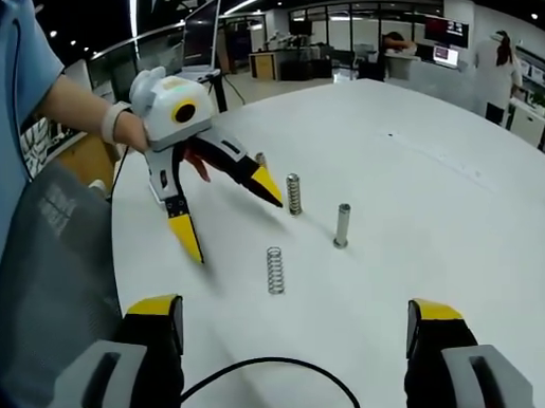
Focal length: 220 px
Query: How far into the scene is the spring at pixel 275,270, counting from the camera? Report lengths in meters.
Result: 0.23
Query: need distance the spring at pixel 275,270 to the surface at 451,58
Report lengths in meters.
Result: 3.53
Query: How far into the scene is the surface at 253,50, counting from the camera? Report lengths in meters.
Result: 4.86
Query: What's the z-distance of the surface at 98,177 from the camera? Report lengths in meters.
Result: 1.51
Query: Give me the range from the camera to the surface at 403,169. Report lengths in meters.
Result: 0.34
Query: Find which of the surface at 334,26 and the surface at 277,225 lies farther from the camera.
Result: surface at 334,26
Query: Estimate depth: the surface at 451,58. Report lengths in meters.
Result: 1.81
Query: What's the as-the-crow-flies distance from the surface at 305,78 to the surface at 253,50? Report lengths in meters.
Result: 1.90
